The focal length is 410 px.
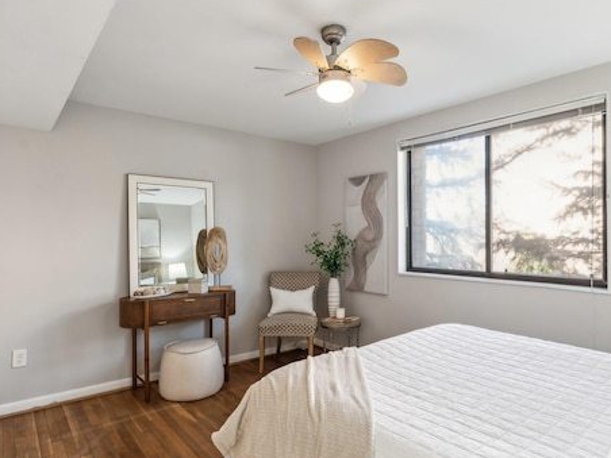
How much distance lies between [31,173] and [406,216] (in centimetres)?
312

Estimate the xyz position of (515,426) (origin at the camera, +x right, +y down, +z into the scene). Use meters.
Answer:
(0.70, 0.66, 1.26)

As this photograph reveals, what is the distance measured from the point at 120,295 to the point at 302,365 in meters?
2.44

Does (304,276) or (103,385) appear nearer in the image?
(103,385)

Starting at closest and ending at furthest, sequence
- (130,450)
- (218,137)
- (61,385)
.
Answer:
1. (130,450)
2. (61,385)
3. (218,137)

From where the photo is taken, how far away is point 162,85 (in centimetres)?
311

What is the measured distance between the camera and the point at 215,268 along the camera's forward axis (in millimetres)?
3900

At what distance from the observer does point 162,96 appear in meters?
3.35

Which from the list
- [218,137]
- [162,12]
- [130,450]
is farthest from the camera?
[218,137]

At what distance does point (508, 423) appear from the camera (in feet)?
4.22

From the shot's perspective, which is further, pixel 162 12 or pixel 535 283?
pixel 535 283

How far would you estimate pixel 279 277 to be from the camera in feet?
14.4

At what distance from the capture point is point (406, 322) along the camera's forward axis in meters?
3.75

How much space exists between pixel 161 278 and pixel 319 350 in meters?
1.90

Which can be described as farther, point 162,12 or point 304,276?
point 304,276

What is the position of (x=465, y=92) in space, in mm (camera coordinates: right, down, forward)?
(1244, -1052, 3049)

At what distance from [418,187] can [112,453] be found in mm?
3096

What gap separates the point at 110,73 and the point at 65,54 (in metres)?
0.87

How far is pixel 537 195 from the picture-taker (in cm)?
289

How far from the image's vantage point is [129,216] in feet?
12.2

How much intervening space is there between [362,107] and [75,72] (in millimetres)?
2057

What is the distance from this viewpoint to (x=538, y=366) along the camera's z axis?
1.83 metres

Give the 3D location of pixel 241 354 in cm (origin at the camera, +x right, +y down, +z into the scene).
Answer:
(-65, 132, 434)
